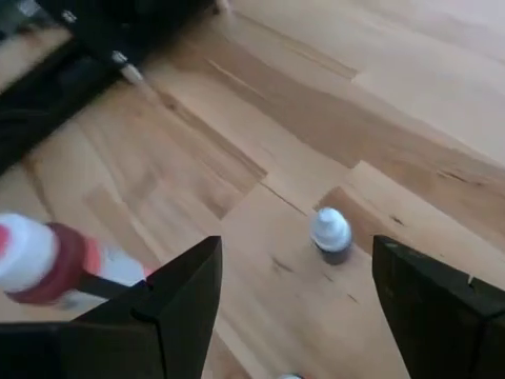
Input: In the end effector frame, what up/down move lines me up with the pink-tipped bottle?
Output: 11 mm down
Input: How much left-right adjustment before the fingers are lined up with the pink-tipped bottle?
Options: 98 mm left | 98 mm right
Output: 98 mm left
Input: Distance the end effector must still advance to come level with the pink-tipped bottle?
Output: 11 mm
